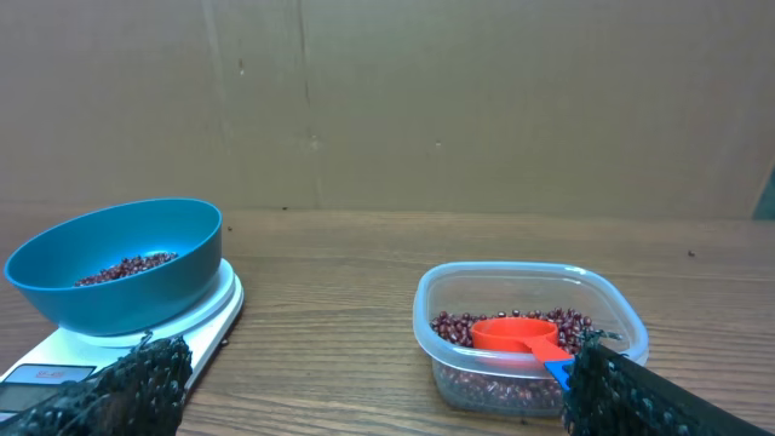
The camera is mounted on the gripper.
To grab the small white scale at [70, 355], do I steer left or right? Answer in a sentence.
Measured against the claw, the small white scale at [70, 355] lies left.
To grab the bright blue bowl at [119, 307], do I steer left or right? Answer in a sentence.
Measured against the claw, the bright blue bowl at [119, 307] lies left.
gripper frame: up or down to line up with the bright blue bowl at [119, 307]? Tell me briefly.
Move down.
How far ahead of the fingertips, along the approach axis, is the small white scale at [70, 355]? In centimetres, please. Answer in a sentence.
Looking down the gripper's axis, the fingertips are behind the small white scale at [70, 355] by 17.9 centimetres.
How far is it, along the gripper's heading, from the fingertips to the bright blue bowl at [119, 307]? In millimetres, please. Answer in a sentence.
Projected onto the approach axis, the distance from the fingertips to the bright blue bowl at [119, 307] comes to 170 millimetres.
